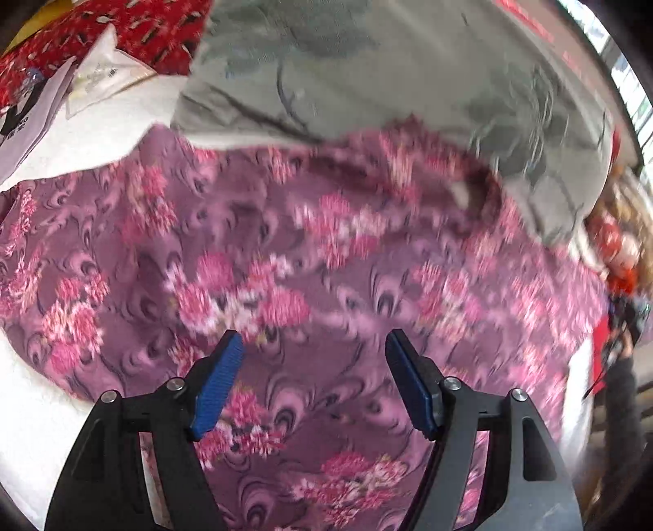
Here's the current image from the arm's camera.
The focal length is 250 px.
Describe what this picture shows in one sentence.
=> A purple garment with pink flowers is spread out on a white surface, with a grey patterned fabric behind it and two black gripper jaws with blue pads in front.
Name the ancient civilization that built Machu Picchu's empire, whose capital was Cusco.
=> The Inca
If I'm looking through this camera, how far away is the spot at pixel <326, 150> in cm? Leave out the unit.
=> 19.4
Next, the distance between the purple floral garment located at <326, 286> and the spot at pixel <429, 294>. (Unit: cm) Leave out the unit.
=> 8.4
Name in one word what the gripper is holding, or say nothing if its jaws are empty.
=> Nothing
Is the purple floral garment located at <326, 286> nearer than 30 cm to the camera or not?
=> Yes
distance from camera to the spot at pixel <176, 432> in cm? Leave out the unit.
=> 4.8
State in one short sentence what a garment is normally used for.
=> It is worn to cover the body.
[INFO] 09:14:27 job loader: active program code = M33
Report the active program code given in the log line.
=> M33
